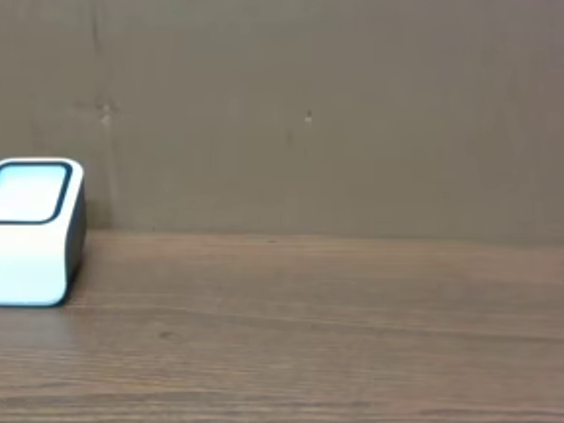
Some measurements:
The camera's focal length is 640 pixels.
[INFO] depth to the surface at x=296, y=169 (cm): 62.5
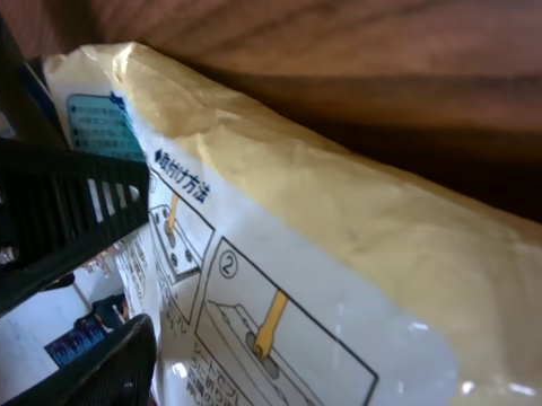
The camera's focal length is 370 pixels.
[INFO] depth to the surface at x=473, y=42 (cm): 5.1
